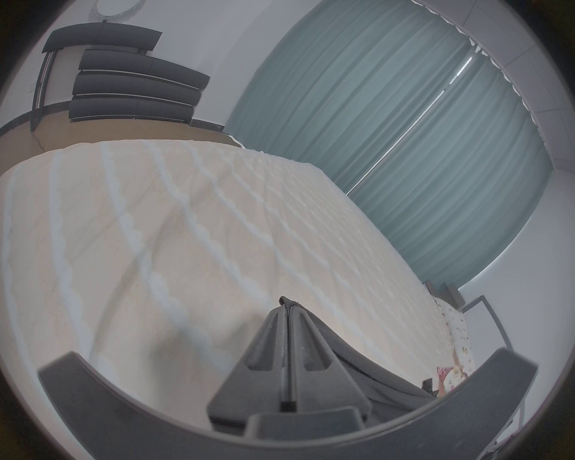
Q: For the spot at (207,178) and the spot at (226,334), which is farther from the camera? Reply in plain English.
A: The spot at (207,178), by depth.
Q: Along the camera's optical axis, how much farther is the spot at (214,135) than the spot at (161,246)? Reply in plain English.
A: Estimated 1.400 m.
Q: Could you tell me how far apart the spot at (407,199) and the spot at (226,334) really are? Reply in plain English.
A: About 1.530 m.
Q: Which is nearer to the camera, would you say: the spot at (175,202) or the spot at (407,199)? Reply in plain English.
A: Closer: the spot at (175,202)
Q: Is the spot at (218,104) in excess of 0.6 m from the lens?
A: Yep
